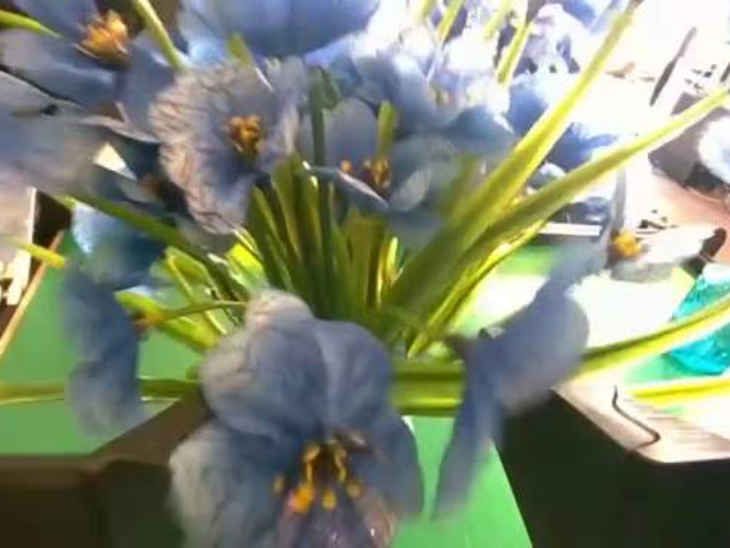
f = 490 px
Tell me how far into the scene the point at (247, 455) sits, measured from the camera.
6.8 cm.
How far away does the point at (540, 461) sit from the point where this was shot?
7.9 cm.
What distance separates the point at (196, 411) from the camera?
6.8 cm.
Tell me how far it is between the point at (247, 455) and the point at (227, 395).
0.9 cm.
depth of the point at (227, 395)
7.1 cm.
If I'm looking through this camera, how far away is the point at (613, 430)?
6.4 cm.
